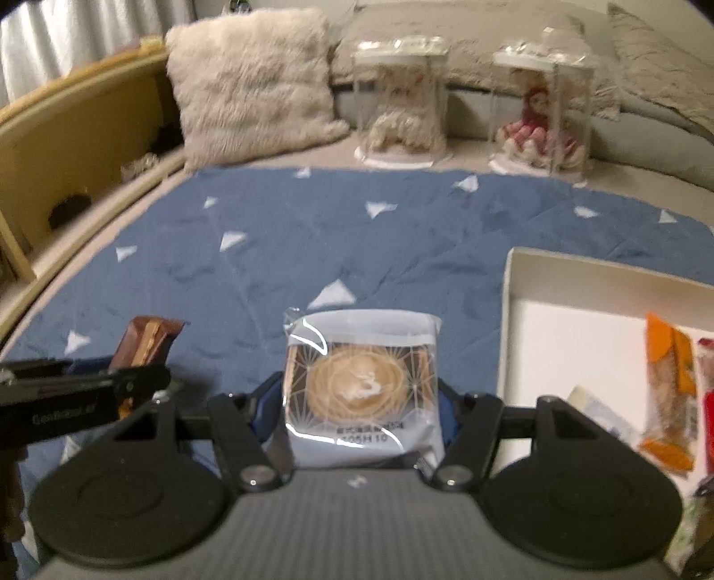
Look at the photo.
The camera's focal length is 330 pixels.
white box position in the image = x=575, y=321
